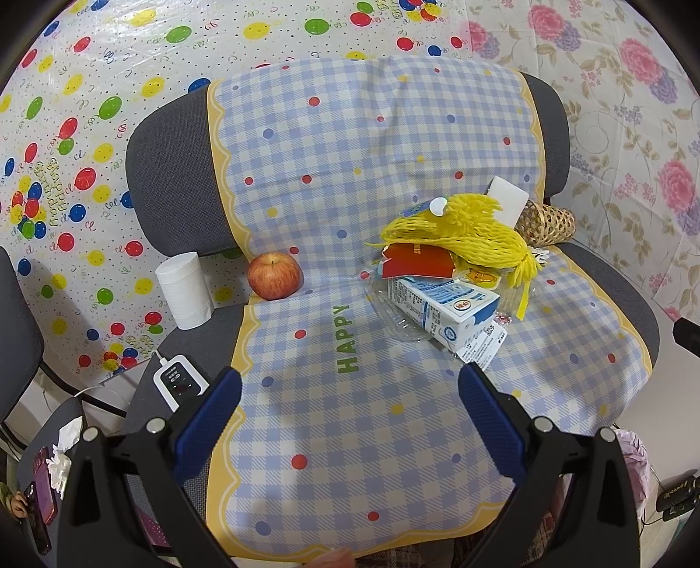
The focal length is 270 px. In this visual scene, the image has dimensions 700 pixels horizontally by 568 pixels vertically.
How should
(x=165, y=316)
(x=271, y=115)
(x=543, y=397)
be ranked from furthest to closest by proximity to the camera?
(x=165, y=316) > (x=271, y=115) > (x=543, y=397)

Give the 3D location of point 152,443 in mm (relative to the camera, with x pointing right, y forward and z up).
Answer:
(-56, 53, -42)

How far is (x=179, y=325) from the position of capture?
37.2 cm

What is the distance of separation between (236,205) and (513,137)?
488 millimetres

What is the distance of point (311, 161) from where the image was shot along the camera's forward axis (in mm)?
336

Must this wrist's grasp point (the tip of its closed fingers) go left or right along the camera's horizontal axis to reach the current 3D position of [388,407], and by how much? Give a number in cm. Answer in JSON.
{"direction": "right", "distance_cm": 3.8}

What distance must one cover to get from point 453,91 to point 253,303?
47.8cm

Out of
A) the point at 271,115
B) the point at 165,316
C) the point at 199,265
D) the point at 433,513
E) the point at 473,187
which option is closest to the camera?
the point at 433,513

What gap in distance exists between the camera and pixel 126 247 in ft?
1.37

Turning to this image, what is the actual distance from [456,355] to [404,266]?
109 millimetres

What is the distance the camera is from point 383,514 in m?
0.17

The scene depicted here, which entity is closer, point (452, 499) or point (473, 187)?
point (452, 499)

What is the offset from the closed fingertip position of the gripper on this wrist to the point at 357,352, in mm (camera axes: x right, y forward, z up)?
(10, 169, -30)

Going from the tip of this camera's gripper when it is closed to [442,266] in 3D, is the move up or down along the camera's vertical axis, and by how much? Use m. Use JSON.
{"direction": "up", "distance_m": 0.065}

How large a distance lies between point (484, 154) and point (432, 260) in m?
0.26

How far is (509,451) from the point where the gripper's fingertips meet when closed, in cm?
8.6

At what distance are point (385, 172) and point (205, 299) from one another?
337mm

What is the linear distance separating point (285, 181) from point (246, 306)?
0.20 metres

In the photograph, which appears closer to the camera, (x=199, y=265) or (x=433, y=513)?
(x=433, y=513)

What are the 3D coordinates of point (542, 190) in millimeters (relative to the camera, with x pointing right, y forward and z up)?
(390, 410, 211)

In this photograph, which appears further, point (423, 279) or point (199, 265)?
point (199, 265)

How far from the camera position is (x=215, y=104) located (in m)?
0.29

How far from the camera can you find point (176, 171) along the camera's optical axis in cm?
31.7

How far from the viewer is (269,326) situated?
36.5cm

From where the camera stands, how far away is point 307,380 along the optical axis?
0.28 metres

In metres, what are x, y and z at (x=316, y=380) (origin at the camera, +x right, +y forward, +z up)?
(-0.035, 0.283, -0.093)

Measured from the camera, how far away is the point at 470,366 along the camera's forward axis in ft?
0.33
